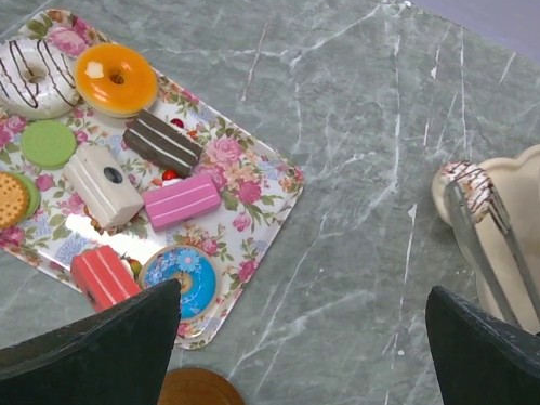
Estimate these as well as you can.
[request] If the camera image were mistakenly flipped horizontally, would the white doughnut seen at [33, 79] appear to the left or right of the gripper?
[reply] right
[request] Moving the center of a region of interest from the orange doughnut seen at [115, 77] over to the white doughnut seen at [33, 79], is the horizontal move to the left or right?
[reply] left
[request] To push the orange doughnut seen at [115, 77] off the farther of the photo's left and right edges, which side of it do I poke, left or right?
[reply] left
